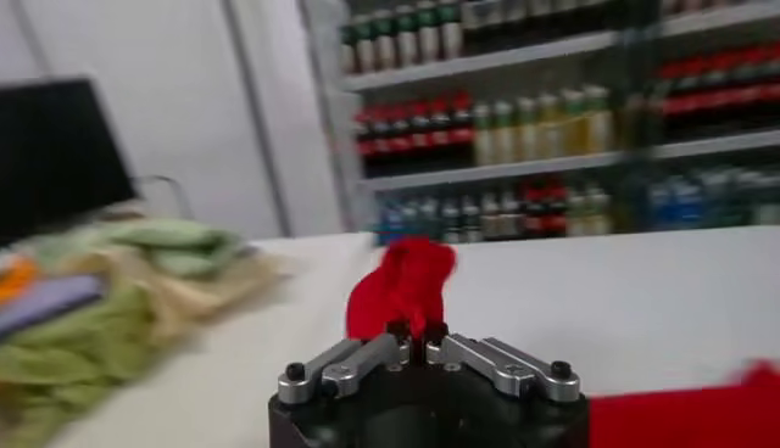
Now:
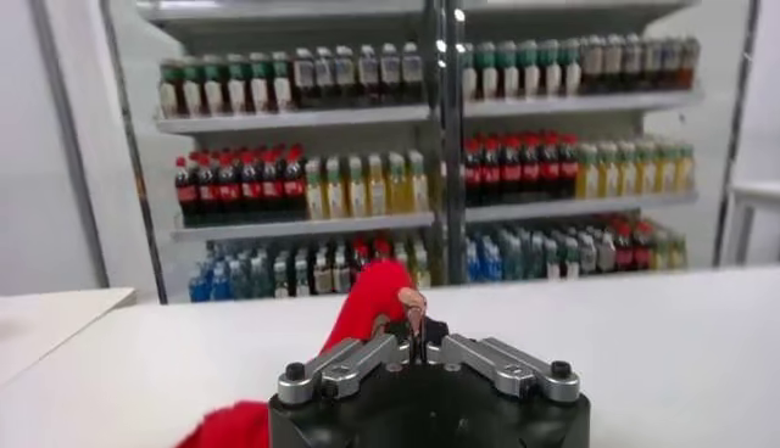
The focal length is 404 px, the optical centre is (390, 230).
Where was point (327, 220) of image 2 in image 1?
[497, 165]
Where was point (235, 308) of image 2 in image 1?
[478, 250]
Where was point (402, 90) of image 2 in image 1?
[580, 17]
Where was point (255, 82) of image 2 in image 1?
[424, 30]
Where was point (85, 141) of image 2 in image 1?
[265, 107]
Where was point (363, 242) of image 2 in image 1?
[534, 187]
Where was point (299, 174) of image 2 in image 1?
[468, 120]
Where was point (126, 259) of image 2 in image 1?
[302, 209]
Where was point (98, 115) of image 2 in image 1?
[273, 82]
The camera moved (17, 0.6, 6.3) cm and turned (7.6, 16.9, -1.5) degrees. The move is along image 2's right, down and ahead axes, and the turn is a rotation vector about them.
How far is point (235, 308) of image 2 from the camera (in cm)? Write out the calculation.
Match in image 1: (478, 250)
Lens distortion: small
Corrected for the turn = (478, 250) rotated by (-7.6, -16.9, 1.5) degrees = (356, 305)
Disparity in x = 356 - 235 = 121 px
Pixels from centre = 356 - 390 = -34 px
Depth = (focal length * move right - pixels from centre * move ahead) / disparity = (404 * 17 - (-34) * 6.3) / 121 = (6868 - (-214.2)) / 121 = 7082.2 / 121 = 58.5 cm
